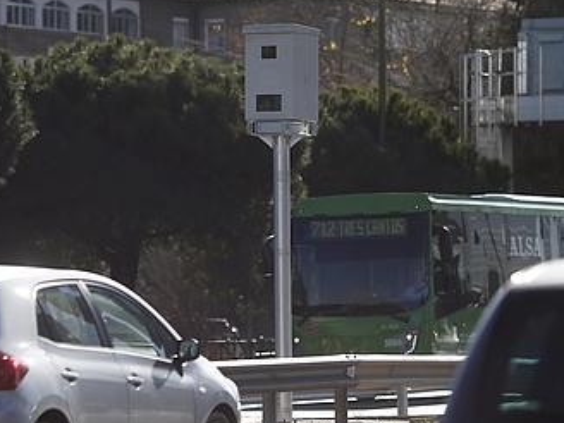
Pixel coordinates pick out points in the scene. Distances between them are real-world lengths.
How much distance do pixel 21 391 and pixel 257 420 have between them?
15623mm

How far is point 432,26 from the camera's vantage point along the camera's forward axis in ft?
260

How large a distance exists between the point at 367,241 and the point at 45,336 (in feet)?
81.6

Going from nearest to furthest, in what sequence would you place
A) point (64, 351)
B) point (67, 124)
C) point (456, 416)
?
point (456, 416), point (64, 351), point (67, 124)

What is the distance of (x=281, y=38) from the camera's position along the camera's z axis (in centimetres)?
2576

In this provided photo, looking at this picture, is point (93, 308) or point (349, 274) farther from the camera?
point (349, 274)

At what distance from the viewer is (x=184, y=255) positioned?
6457cm

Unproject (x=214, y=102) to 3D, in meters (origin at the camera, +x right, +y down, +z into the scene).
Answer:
(-1.65, -2.66, 58.32)

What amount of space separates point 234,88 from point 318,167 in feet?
14.4

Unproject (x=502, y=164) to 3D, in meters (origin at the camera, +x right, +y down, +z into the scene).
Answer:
(5.71, -1.22, 62.18)

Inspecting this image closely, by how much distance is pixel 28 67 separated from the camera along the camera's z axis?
5757 centimetres

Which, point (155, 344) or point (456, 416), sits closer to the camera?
point (456, 416)

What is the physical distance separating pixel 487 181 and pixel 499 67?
388 inches

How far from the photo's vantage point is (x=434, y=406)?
34523mm

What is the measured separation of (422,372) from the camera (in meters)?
27.5

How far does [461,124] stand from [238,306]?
25.6 ft

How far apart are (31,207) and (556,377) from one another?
48183 mm

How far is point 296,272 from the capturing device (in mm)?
38391

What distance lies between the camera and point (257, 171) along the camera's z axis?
189 ft

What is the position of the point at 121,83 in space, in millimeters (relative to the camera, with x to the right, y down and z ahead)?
(-3875, -3089, 57724)

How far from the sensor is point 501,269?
39554 mm

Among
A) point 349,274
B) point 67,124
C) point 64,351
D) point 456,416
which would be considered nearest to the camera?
point 456,416

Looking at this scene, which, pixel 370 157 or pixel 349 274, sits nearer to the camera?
pixel 349 274
